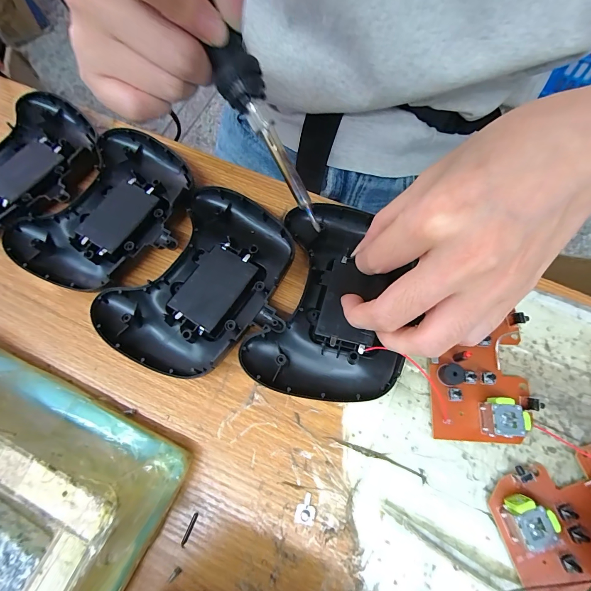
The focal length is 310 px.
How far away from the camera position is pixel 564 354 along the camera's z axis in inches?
7.14

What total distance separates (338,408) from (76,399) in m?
0.15

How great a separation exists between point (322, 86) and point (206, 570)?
32.7cm

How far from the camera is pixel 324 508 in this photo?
16.4 centimetres

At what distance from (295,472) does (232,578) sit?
57 millimetres

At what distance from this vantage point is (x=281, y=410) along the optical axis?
18.4 cm

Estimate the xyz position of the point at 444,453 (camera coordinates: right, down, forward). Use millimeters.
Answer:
(83, 88, 168)

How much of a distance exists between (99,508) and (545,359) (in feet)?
0.81

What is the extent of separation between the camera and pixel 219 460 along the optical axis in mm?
177

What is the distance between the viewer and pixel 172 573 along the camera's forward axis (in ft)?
0.52

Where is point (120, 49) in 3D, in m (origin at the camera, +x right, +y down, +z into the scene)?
(-0.079, -0.111, 0.149)

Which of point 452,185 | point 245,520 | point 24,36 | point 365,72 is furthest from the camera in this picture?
point 24,36

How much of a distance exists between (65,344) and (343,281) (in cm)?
18.3

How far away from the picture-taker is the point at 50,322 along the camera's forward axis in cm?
21.4

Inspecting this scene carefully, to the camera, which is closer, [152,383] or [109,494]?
[109,494]

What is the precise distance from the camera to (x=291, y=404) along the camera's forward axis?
0.608 ft

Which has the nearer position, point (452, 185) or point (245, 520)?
point (452, 185)

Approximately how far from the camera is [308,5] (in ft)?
0.71

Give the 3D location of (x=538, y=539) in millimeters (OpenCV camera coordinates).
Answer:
(115, 116, 140)

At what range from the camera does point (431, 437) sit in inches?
6.74

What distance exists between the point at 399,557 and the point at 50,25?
2.48 metres

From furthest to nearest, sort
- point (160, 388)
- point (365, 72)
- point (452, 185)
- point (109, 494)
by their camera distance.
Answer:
point (365, 72)
point (160, 388)
point (109, 494)
point (452, 185)

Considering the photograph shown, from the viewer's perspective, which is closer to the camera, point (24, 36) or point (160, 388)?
point (160, 388)
